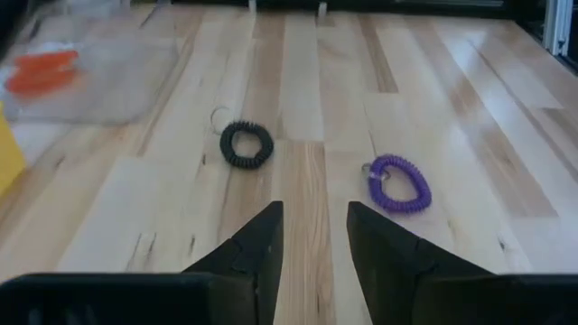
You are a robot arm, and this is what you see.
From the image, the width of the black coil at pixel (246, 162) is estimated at 4.5 cm.
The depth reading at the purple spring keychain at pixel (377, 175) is 23.0 cm.
